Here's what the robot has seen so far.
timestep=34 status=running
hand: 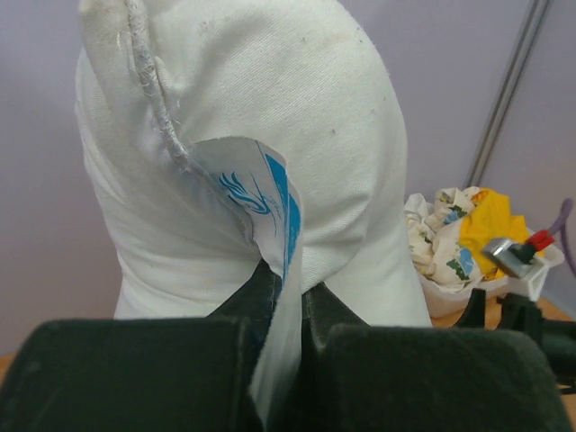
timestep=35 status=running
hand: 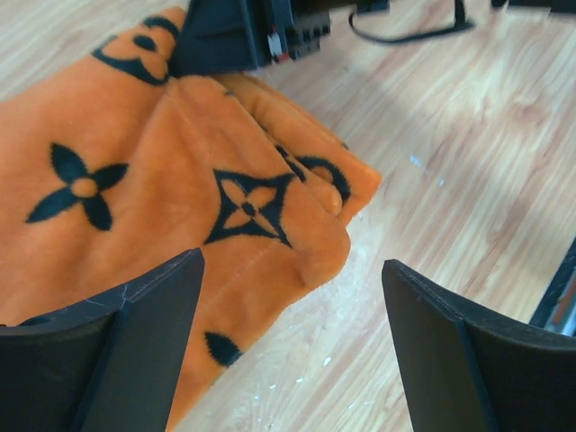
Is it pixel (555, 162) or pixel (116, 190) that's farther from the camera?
Pixel (555, 162)
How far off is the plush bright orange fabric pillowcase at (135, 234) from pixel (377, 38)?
About 28.0 cm
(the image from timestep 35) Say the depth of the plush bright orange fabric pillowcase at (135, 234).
About 19.9 cm
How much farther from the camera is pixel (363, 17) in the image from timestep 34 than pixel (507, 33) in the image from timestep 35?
20.2 cm
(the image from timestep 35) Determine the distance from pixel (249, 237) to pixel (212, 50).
About 11.6 cm
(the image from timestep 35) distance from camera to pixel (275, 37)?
About 18.9 cm
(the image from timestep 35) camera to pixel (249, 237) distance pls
About 20.7 cm
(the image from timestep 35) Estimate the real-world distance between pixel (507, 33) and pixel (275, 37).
About 31.4 cm
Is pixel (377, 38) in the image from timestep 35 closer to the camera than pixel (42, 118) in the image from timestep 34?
Yes
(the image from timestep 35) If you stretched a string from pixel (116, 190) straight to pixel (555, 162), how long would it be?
About 40.8 cm
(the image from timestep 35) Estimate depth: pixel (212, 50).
About 21.3 cm
